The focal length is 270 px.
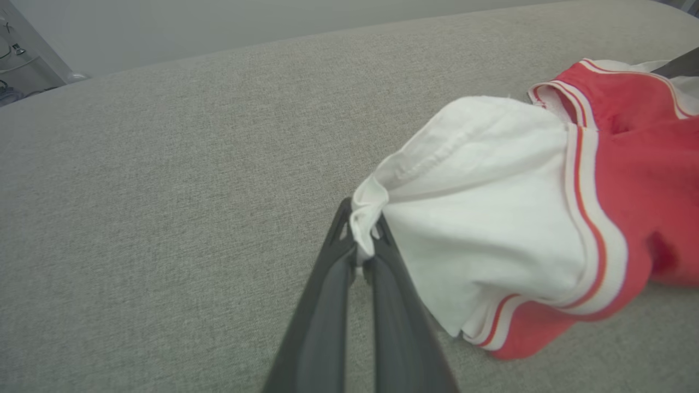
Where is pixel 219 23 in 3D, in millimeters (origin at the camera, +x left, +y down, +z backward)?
(225, -288, -458)

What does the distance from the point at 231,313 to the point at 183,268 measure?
0.040 m

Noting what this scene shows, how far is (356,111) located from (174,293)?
0.174 m

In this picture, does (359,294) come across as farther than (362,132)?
No

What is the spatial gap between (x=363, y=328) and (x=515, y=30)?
0.357 m

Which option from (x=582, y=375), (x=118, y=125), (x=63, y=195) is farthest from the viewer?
(x=118, y=125)

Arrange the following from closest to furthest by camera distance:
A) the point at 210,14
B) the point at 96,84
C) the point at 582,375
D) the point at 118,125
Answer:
the point at 582,375
the point at 118,125
the point at 96,84
the point at 210,14

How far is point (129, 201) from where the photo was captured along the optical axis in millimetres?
175

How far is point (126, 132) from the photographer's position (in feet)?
0.689

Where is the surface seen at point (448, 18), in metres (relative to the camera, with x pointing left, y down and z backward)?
(-0.124, -0.208, -0.324)

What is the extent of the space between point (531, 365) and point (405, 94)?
202 mm

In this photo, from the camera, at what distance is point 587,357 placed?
133mm

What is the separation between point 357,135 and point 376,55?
112mm

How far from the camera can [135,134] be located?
0.209m

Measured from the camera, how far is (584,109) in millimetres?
199

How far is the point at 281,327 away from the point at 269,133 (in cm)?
13.5

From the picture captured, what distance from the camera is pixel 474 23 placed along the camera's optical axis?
312 millimetres

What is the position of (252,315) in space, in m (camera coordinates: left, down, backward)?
(0.051, 0.068, -0.140)

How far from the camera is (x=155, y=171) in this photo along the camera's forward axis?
188mm

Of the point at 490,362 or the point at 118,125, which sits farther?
the point at 118,125

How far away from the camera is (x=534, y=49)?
0.892 ft

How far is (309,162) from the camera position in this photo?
190 mm

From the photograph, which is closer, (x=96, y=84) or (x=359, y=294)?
(x=359, y=294)
